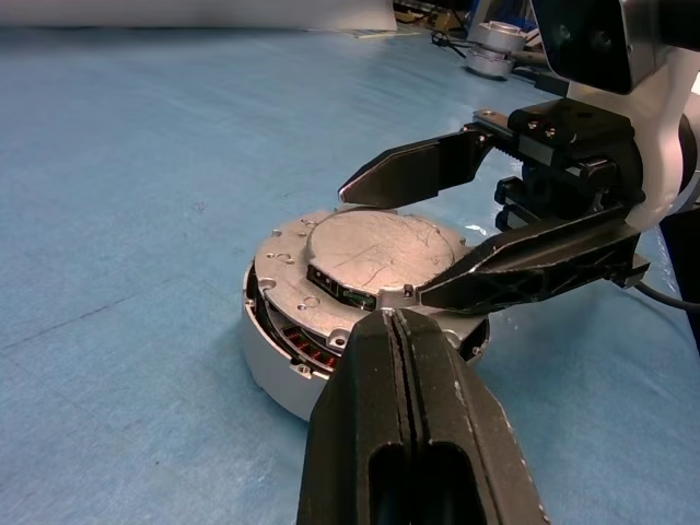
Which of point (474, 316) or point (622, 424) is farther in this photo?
point (622, 424)

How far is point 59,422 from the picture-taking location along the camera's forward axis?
0.443 ft

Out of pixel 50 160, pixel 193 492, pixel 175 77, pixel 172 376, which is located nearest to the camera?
pixel 193 492

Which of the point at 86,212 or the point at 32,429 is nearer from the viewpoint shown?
the point at 32,429

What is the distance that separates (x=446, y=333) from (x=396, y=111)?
0.405m

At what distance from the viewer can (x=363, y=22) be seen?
86.4 cm

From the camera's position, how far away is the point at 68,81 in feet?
1.150

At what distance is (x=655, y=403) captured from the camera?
0.663ft

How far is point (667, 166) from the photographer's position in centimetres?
15.4

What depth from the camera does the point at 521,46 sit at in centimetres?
74.6

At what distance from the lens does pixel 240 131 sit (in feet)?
1.138

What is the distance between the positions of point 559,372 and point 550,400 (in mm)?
21

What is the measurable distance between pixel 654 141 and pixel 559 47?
0.158ft

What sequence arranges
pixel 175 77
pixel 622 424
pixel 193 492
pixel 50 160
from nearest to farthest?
pixel 193 492 → pixel 622 424 → pixel 50 160 → pixel 175 77

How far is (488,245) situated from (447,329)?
0.099 ft

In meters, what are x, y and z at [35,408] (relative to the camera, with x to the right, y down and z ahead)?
(-0.101, 0.045, 0.137)

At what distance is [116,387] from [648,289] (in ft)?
0.988

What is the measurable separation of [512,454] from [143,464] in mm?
116

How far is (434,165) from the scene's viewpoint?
0.625 ft

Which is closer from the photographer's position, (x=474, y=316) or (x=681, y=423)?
(x=474, y=316)

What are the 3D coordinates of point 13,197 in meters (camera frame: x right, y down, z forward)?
(-0.173, -0.036, 0.218)

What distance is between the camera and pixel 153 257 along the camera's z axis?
0.674ft

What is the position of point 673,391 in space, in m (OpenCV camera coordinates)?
(0.158, 0.061, 0.211)
